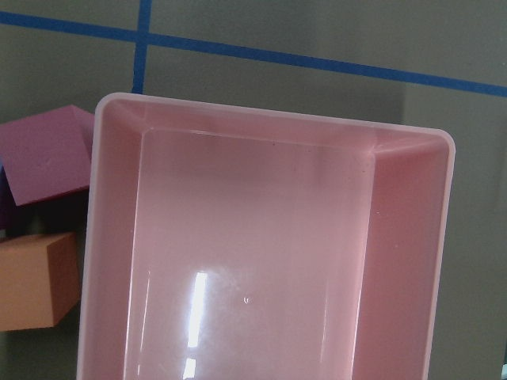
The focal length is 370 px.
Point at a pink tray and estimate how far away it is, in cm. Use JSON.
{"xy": [264, 243], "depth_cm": 35.1}
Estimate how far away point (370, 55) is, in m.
0.355
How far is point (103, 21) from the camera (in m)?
0.323
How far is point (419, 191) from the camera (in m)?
0.295
